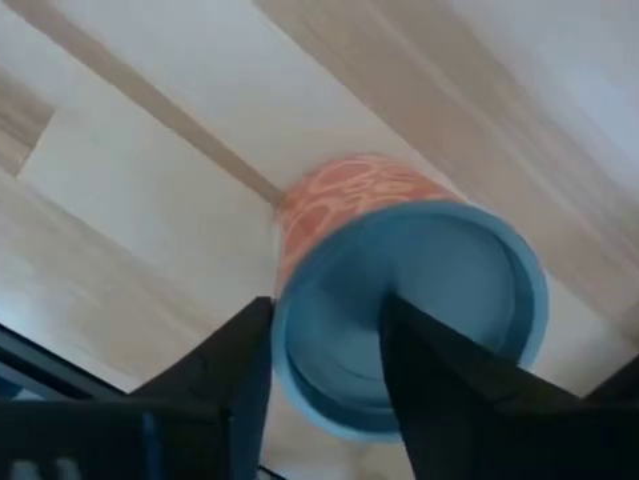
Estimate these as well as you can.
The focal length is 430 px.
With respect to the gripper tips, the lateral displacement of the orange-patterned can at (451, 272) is 1 inch to the right.
